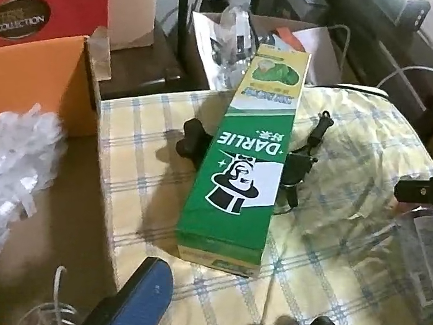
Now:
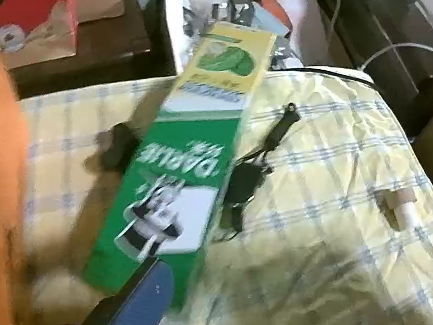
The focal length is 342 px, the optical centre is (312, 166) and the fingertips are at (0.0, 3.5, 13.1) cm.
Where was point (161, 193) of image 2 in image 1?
[239, 166]
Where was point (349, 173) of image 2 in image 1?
[376, 166]
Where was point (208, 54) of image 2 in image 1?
[259, 69]
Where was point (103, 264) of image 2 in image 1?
[195, 219]
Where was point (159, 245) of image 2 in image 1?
[242, 203]
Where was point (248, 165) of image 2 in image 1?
[296, 156]
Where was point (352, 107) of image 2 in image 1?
[373, 116]
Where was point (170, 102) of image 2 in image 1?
[235, 102]
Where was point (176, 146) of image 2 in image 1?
[246, 133]
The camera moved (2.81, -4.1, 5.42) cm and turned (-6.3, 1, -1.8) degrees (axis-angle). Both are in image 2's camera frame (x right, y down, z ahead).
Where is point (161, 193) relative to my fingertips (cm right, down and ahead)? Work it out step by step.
Match in image 1: (239, 166)
Lens distortion: too large to triangulate
Estimated depth: about 16.9 cm
Right of the camera: about -8.0 cm
Down from the camera: about 1.4 cm
From the fingertips = (right, down, depth) - fingertips = (-8.0, 1.4, 16.9) - (0.0, 3.5, 13.1) = (-8.0, -2.1, 3.8) cm
Between the fingers? no
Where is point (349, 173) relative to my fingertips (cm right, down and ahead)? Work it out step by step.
Match in image 1: (376, 166)
Lens distortion: small
Without the rotation = (376, 166) rotated by (6.3, -1, 1.8) degrees = (371, 130)
Parallax in y = 130 - 173 = -43 px
Pixels from centre = 130 - 166 = -36 px
Depth = (focal length * move down - pixels from centre * move ahead) / parallax = (342 * (-4.1) - (-36) * 5.42) / (-43) = (-1402.2 - (-195.12)) / (-43) = -1207.08 / (-43) = 28.1 cm
Right of the camera = (x - centre x) * depth / focal length = (349 - 312) * 28.1 / 342 = 3.0 cm
Down from the camera = (y - centre y) * depth / focal length = (173 - 166) * 28.1 / 342 = 0.6 cm
From the fingertips = (right, down, depth) - fingertips = (3.0, 0.6, 28.1) - (0.0, 3.5, 13.1) = (3.0, -2.9, 15.0) cm
Between the fingers? no
